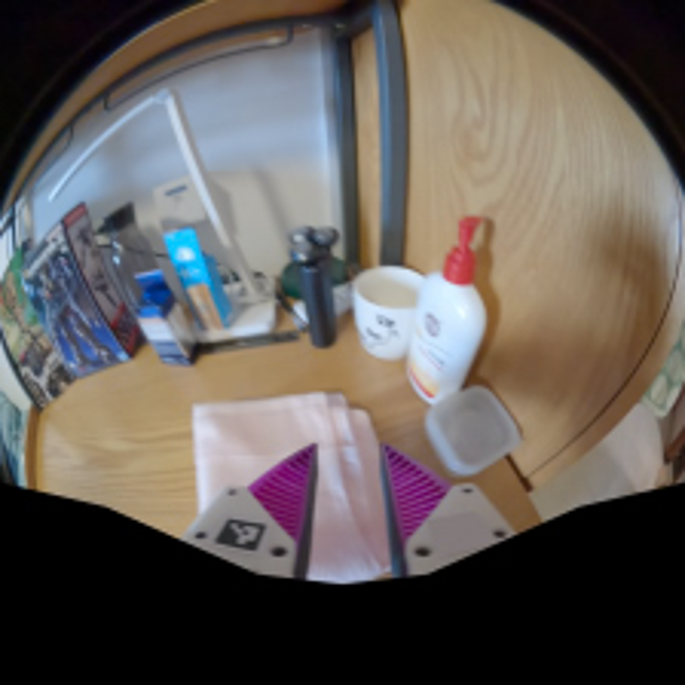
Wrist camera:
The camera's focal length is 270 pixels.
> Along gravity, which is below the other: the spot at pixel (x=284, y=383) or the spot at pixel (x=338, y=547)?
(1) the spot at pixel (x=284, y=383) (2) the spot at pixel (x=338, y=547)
(1) the spot at pixel (x=284, y=383)
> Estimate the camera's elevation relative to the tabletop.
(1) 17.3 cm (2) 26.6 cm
(2) 26.6 cm
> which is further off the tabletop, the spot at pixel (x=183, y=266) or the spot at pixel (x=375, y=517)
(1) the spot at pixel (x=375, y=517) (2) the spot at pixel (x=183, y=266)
(2) the spot at pixel (x=183, y=266)
